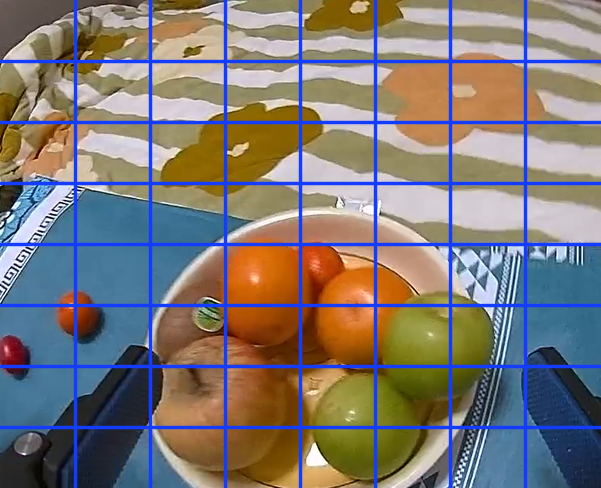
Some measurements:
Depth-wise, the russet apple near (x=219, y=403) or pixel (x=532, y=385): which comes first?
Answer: Pixel (x=532, y=385).
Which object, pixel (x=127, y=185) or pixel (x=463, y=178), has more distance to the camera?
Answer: Pixel (x=127, y=185).
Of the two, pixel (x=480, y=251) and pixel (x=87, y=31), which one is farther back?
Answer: Pixel (x=87, y=31).
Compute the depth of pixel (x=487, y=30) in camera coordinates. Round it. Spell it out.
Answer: Thirty inches.
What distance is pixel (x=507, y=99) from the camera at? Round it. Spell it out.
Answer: Twenty-five inches.
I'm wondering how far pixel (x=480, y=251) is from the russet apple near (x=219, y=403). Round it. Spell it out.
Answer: Eight inches.
